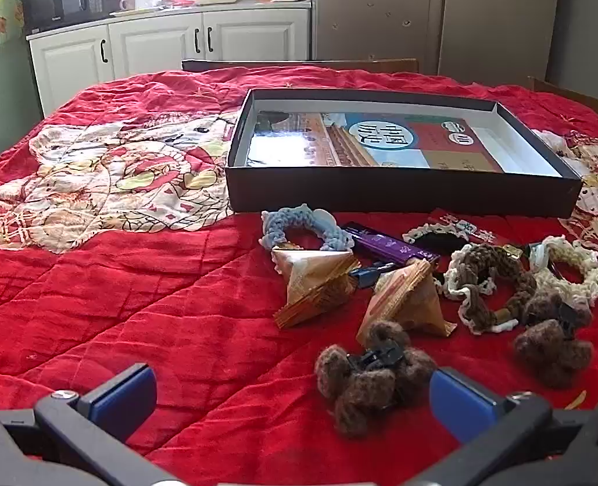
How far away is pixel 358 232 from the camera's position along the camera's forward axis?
31.3 cm

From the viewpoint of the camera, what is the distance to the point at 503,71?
56.03 inches

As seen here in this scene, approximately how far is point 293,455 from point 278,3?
72.30 inches

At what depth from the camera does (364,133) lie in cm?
47.2

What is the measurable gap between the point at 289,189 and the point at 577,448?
295 mm

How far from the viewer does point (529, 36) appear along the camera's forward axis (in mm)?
1336

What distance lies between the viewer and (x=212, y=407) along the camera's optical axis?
0.206 metres

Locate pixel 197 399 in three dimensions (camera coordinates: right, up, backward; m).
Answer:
(-0.053, -0.081, -0.210)

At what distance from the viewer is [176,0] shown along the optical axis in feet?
5.706

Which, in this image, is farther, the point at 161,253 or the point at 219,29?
the point at 219,29

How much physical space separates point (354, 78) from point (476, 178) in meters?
0.407

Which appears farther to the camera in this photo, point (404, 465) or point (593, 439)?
point (404, 465)

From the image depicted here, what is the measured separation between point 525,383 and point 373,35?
143.2 cm

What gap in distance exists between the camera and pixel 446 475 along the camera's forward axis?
64 mm

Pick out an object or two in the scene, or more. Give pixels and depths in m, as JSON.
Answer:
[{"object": "purple bar", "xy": [387, 247], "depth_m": 0.291}, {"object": "blue scrunchie", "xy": [297, 229], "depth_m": 0.322}, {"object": "black open box", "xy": [396, 189], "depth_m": 0.340}]

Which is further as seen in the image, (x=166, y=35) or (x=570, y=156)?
(x=166, y=35)

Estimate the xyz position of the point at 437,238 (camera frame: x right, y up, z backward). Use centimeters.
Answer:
(10.2, 0.4, -30.6)

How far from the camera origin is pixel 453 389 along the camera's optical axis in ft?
0.388
